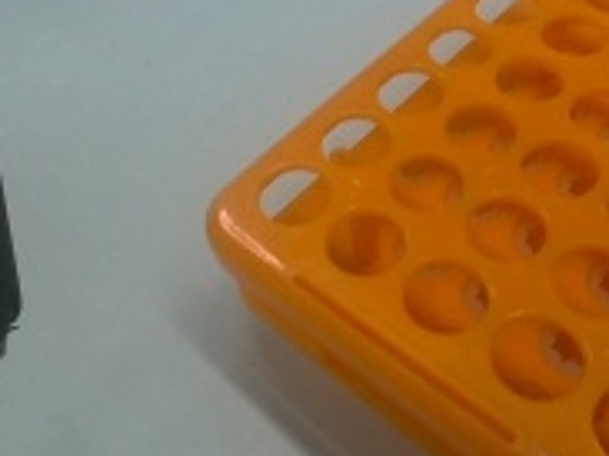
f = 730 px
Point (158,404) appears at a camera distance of 20.2 centimetres.
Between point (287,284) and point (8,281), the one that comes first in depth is point (8,281).
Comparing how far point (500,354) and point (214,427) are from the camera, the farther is point (214,427).
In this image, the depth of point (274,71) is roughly 27.8 centimetres.
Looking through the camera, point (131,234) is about 23.8 centimetres away.
